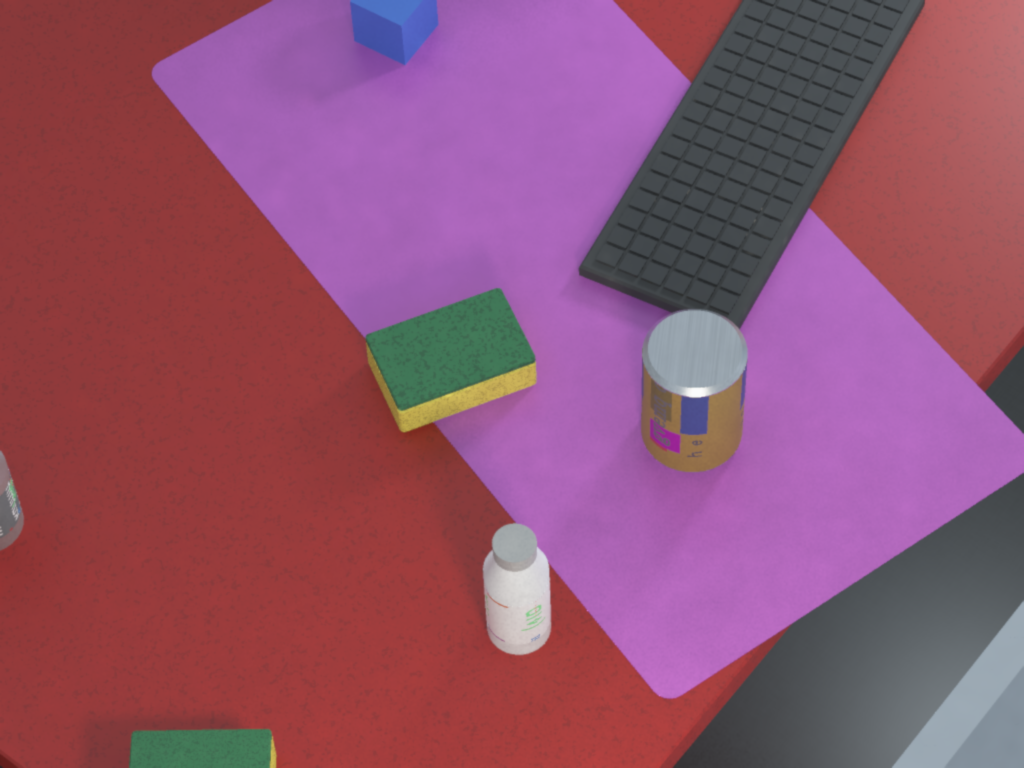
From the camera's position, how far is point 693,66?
2.387 m

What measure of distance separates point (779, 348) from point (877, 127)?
0.733ft

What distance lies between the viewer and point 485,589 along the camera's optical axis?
6.752 feet

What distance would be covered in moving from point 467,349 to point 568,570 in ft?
0.606

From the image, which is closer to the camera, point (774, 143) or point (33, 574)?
point (33, 574)

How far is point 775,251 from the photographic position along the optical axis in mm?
2269

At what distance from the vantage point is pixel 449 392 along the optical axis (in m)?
2.186

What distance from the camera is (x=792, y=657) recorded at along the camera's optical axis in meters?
2.993

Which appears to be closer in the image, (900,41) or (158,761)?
(158,761)

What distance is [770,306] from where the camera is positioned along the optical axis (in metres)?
2.259

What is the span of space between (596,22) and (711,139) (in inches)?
6.30

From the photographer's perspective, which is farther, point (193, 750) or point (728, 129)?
point (728, 129)

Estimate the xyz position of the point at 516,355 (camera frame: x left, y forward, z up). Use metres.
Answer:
(-0.003, 2.199, 0.021)

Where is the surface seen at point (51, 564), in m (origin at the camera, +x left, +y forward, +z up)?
(0.330, 2.156, -0.129)

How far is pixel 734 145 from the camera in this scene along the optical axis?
232.1 centimetres

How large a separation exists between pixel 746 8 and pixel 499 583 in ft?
1.969

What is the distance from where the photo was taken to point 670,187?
7.549 feet
